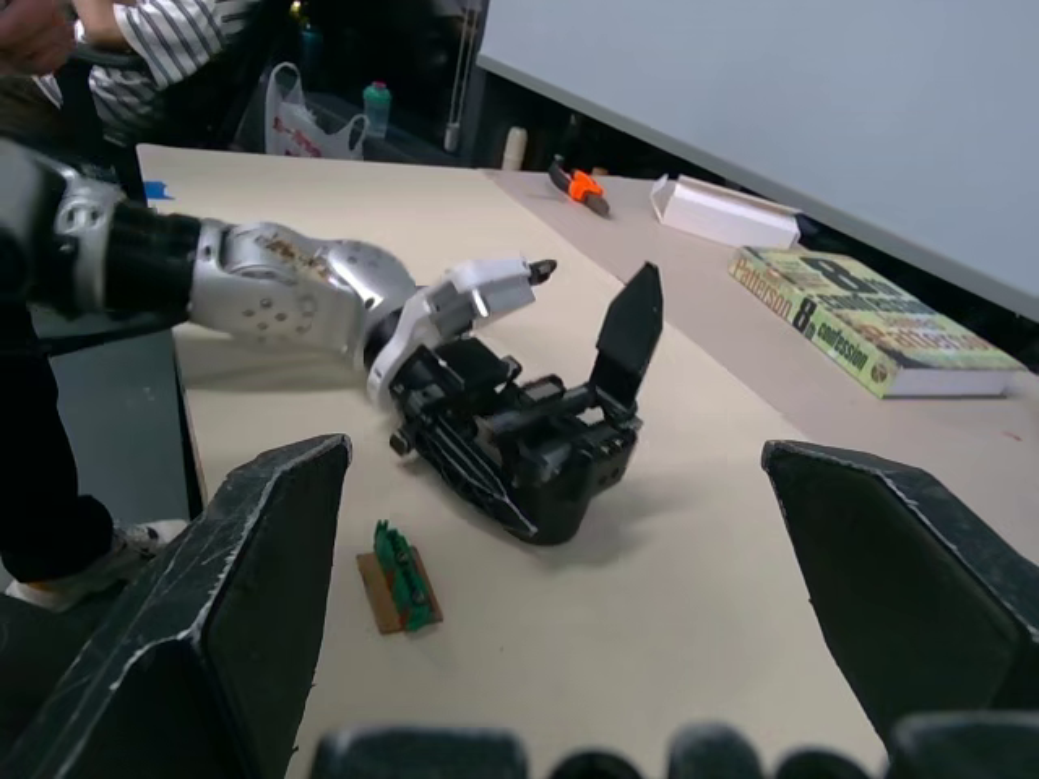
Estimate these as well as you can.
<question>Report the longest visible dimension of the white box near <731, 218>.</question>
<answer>Maybe 18.8 cm.</answer>
